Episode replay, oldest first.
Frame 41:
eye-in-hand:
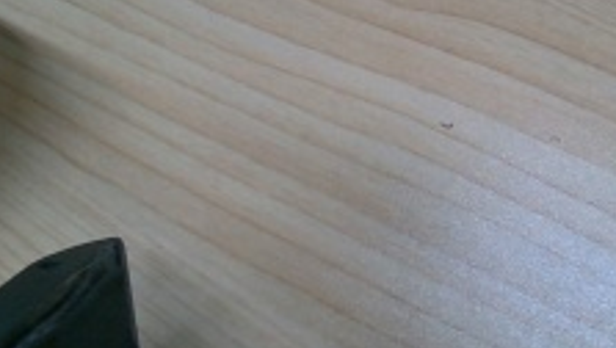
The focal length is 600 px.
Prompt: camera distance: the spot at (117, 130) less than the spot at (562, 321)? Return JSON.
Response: {"answer": false}

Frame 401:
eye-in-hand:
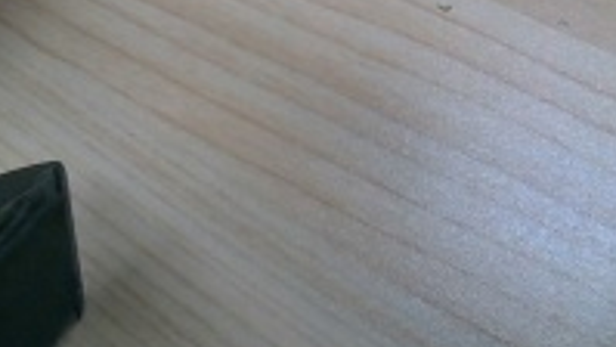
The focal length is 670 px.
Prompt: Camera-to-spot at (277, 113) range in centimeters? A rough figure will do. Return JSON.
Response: {"answer_cm": 11}

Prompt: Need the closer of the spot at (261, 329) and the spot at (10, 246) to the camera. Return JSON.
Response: {"answer": "spot at (10, 246)"}

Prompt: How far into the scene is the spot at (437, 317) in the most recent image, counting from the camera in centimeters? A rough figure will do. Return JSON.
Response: {"answer_cm": 10}

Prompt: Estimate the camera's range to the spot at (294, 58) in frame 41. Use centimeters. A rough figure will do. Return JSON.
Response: {"answer_cm": 13}

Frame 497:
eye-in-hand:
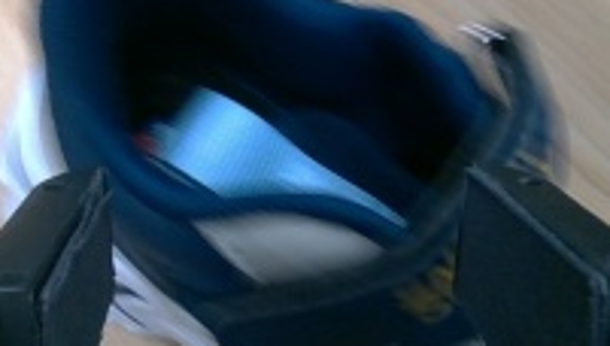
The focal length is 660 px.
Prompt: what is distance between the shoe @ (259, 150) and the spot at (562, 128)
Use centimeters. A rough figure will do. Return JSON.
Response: {"answer_cm": 15}

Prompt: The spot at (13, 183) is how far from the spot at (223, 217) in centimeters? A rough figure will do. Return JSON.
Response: {"answer_cm": 12}

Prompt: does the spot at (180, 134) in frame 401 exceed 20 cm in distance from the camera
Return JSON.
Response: {"answer": false}

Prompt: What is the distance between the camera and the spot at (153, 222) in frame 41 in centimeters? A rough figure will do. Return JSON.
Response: {"answer_cm": 11}

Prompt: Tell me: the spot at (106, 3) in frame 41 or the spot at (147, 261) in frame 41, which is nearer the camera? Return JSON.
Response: {"answer": "spot at (147, 261) in frame 41"}

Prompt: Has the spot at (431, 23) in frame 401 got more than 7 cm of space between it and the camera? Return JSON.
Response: {"answer": true}

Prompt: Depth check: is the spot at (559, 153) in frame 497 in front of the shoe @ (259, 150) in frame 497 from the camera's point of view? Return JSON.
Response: {"answer": false}

